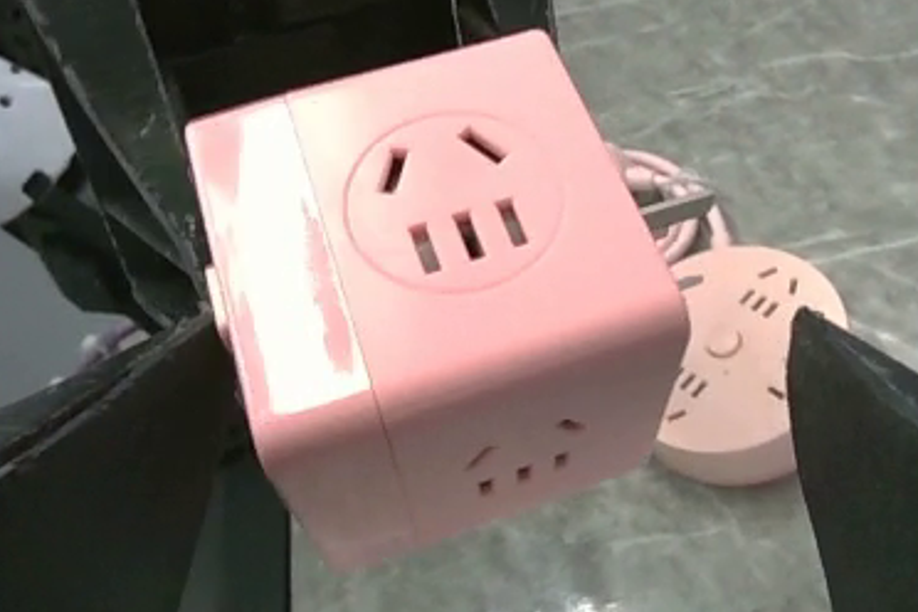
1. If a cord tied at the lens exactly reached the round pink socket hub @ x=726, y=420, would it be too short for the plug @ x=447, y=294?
no
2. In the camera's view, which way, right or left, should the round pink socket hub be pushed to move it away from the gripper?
right
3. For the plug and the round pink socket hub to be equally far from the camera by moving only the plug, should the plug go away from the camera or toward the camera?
away from the camera
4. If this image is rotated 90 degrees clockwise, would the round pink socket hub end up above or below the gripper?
below
